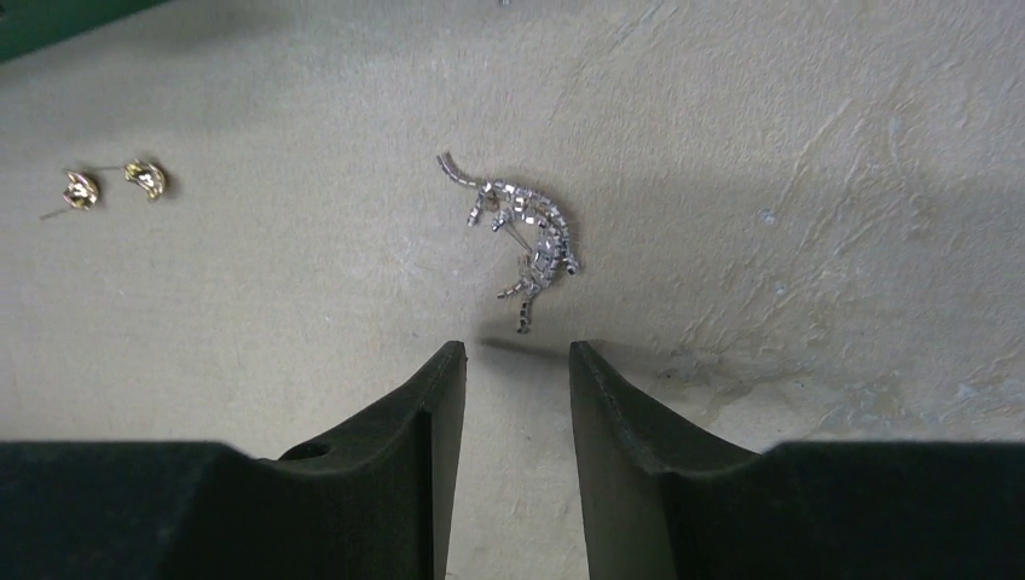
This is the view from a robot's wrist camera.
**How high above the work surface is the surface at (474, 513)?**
0 millimeters.

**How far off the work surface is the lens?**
133 millimeters.

